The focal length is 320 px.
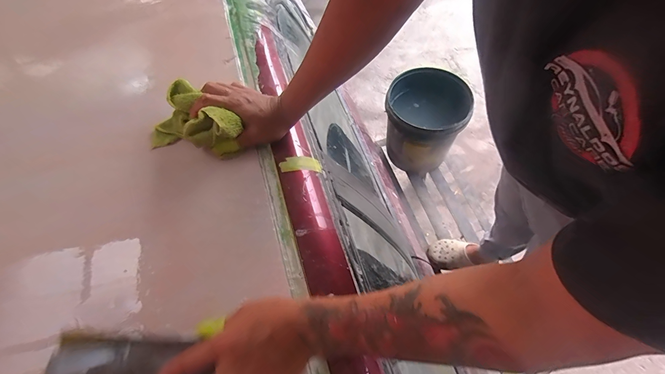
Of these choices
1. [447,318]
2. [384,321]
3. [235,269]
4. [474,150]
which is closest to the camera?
[447,318]

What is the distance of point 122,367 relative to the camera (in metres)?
0.322

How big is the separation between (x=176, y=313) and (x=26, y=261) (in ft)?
3.734

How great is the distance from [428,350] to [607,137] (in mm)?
205

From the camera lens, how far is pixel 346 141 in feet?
2.427

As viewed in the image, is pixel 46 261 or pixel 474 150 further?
pixel 474 150

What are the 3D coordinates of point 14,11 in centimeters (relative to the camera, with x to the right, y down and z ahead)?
(-81.1, -44.9, 82.1)

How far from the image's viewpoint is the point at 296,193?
46.5cm

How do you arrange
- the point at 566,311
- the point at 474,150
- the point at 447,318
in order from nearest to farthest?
the point at 566,311
the point at 447,318
the point at 474,150

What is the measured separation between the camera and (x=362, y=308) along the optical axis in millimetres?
305

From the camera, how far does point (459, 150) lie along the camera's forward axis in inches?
93.65

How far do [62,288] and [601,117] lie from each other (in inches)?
63.86

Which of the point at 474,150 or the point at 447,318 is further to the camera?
the point at 474,150

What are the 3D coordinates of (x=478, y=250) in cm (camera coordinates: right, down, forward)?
(52.0, 22.8, 114.8)

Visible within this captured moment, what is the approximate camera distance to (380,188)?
3.253 ft

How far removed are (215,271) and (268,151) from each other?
0.625 feet

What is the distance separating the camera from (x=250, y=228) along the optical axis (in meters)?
0.436

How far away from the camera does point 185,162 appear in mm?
475

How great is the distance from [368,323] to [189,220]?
282mm

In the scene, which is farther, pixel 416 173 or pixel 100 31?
pixel 416 173

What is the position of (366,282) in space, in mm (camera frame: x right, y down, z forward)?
(48, 134, 452)

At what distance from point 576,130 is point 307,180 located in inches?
13.46

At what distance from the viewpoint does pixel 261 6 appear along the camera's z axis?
0.744 metres
